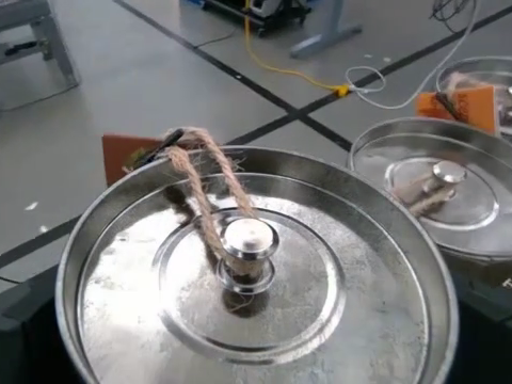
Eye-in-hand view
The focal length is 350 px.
**Question:** how far to strafe and how far to raise or lower to aim at the brown tag near (473, 100)
**Answer:** 10.6 cm to the right; 4.3 cm up

**Question:** How far off is the brown tag near (473, 100) from whoever took this picture?
**Answer:** 15.1 cm

